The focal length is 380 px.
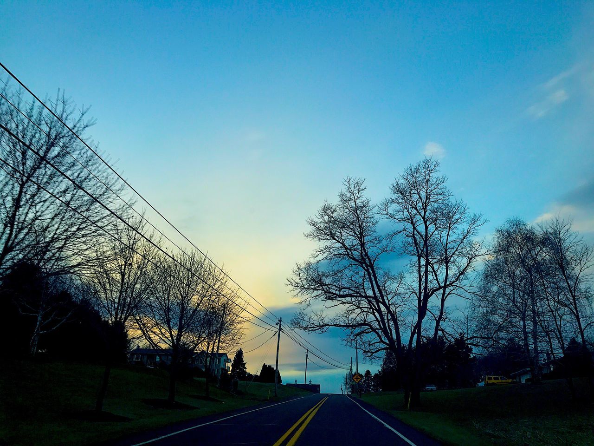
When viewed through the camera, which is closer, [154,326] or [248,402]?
[154,326]

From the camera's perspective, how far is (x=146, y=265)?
18156 millimetres

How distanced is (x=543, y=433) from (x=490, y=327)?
959cm

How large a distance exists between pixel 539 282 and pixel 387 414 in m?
11.3

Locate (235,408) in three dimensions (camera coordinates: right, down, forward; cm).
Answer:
(-398, 1192, 2470)

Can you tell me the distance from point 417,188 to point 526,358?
39.1 feet

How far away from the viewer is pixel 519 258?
24156 millimetres

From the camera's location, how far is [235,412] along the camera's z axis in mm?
20375

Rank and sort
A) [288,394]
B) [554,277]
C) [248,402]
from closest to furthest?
[554,277], [248,402], [288,394]

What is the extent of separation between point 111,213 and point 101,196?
0.54m

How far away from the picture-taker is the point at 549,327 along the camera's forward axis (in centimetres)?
2059

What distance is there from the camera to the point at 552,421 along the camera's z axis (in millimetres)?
16750

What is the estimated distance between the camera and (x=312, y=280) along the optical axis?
26312mm

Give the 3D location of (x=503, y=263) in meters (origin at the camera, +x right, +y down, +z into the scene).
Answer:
(13.96, 2.74, 25.94)

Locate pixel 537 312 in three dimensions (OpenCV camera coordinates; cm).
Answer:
(1276, 475, 2041)

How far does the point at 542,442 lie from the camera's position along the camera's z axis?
11375 mm

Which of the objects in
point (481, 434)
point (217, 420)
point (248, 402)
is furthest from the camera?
point (248, 402)

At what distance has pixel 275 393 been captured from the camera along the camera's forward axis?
162 ft

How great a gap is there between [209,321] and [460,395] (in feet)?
69.5

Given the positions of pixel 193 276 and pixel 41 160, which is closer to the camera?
pixel 41 160

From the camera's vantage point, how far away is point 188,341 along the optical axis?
27109 mm

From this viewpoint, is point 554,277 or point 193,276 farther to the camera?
point 193,276

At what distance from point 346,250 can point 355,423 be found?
13.8m
